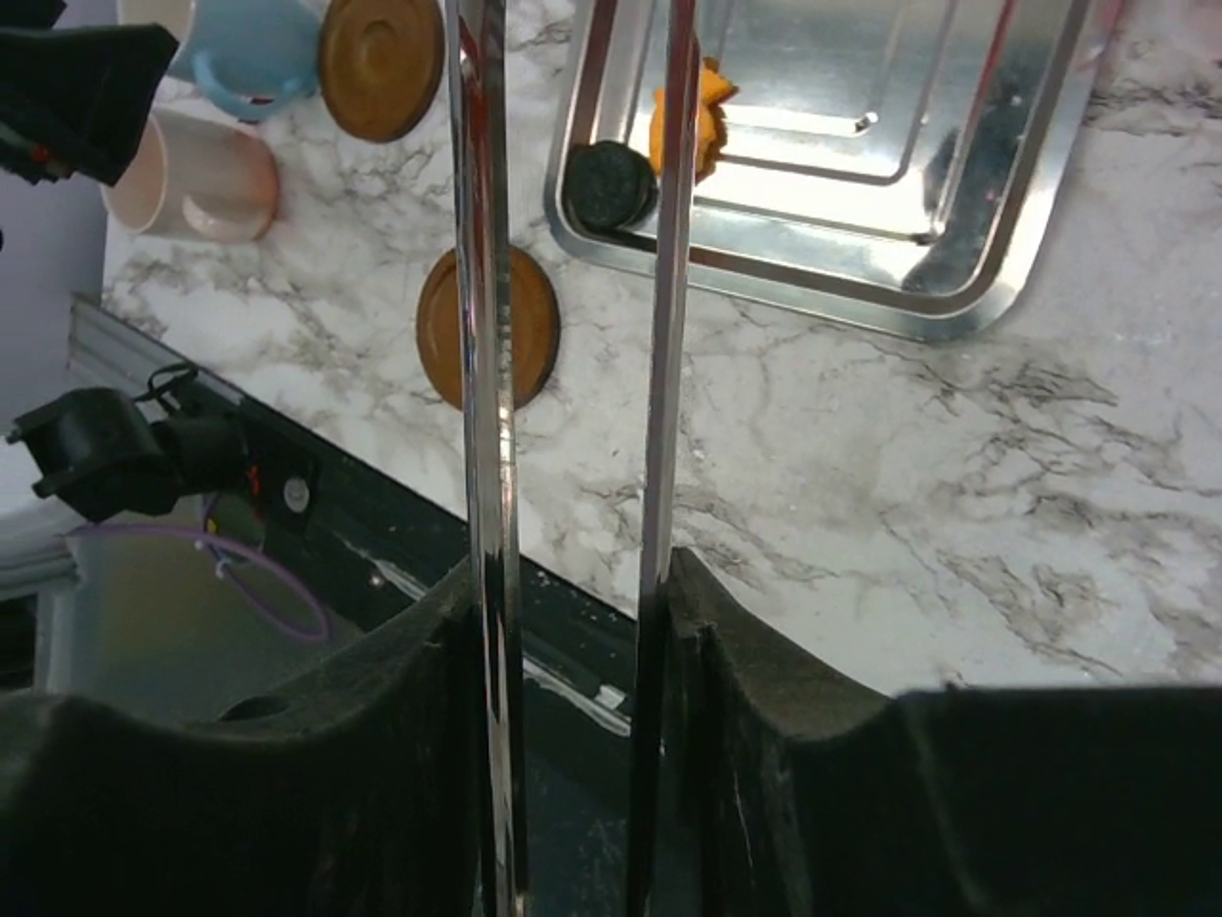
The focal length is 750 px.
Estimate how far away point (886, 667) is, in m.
0.379
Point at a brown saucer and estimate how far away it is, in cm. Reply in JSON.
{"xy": [537, 314], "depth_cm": 44.8}
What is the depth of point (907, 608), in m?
0.370
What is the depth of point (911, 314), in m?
0.342
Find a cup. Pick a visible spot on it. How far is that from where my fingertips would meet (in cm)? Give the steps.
Where the fingertips would meet: at (580, 554), depth ≈ 14.9 cm
Cup: at (201, 180), depth ≈ 51.1 cm
Ahead = object depth - fingertip depth = 51.1 - 14.9 = 36.2 cm
Right of the fingertips ≈ -27.7 cm
Down from the fingertips ≈ -21.1 cm
Straight-line distance = √(ahead² + right² + down²) = √(36.2² + (-27.7)² + (-21.1)²) = 50.2 cm
